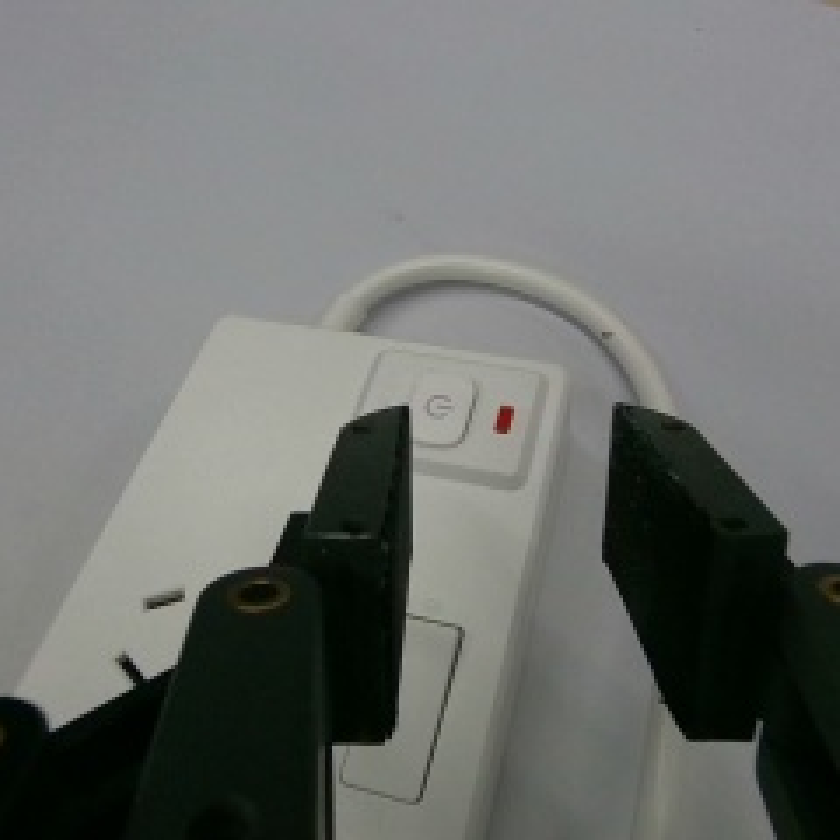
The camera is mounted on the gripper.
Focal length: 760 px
the white power button at (446, 393) breadth = 12 mm
the white power button at (446, 393) observed depth = 160 mm
